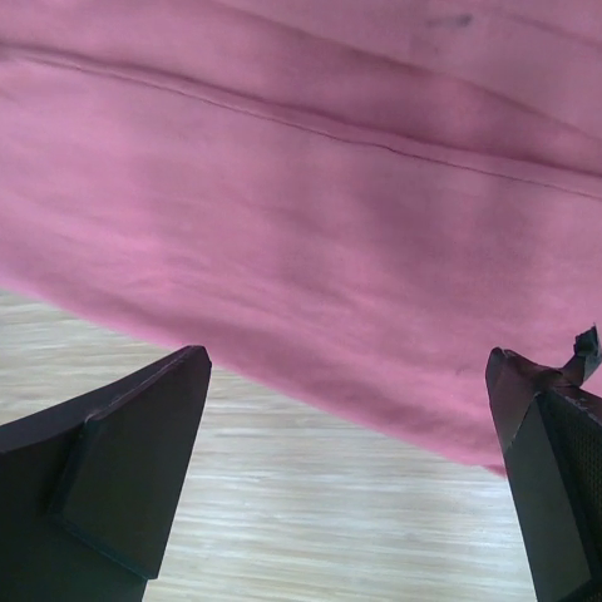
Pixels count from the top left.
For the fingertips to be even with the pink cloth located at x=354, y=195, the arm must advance 0.07 meters.
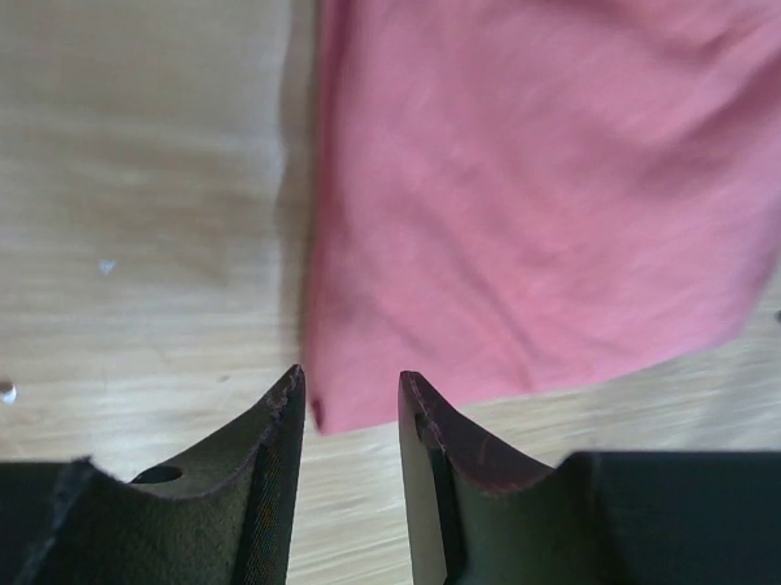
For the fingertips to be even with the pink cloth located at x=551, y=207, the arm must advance 0.07 meters.
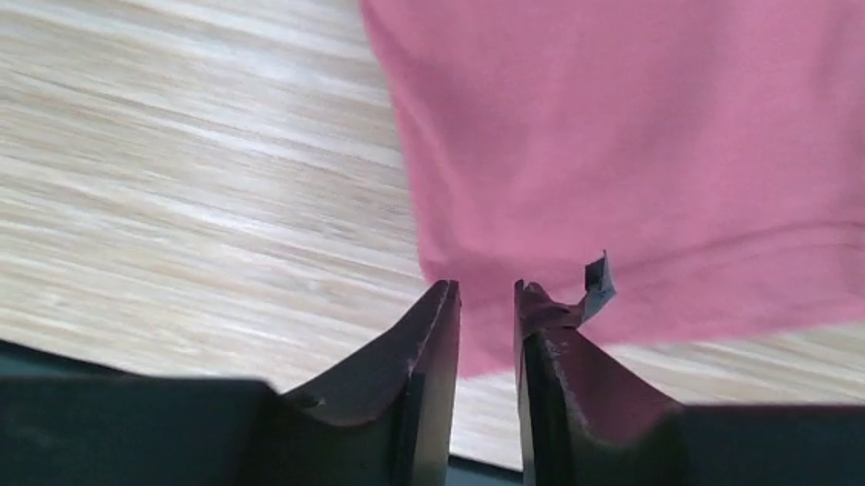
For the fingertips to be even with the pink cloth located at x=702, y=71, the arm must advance 0.05 meters.
